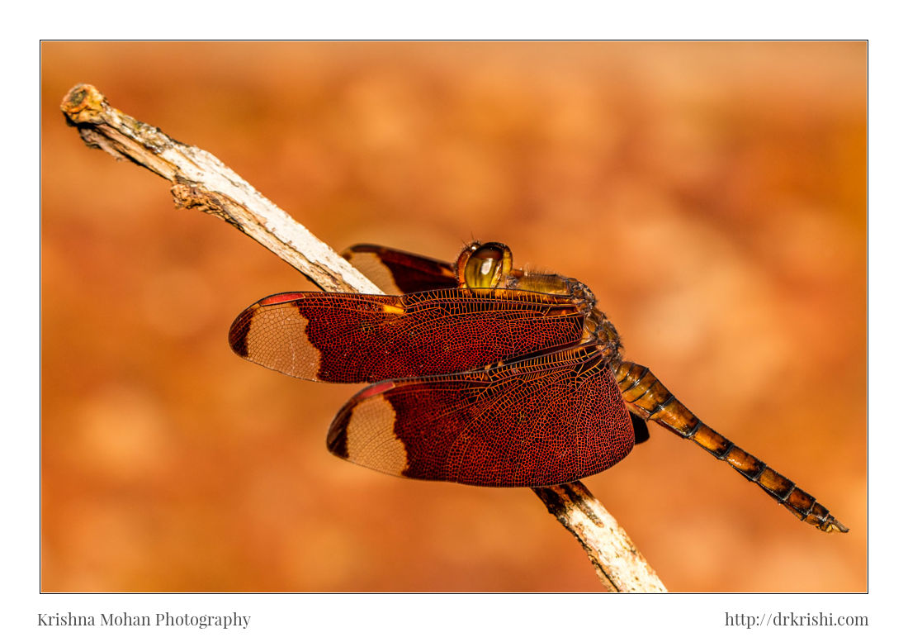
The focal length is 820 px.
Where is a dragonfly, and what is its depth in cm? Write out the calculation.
Location: (483, 373)
Edge pixels: (247, 310), (846, 528)
Apparent size = sqrt((846 - 247)^2 + (528 - 310)^2) = 637 px
Physical size: about 5.2 cm
Depth = focal length * physical size / apparent size = 820 * 5.2 / 637 = 6.7 cm
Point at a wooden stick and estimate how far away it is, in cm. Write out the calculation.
Location: (333, 276)
Edge pixels: (78, 84), (664, 589)
Apparent size = sqrt((664 - 78)^2 + (589 - 84)^2) = 774 px
Physical size: about 6.3 cm
Depth = focal length * physical size / apparent size = 820 * 6.3 / 774 = 6.7 cm
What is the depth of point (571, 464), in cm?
6.5
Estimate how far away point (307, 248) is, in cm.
6.8
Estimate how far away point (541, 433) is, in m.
0.066
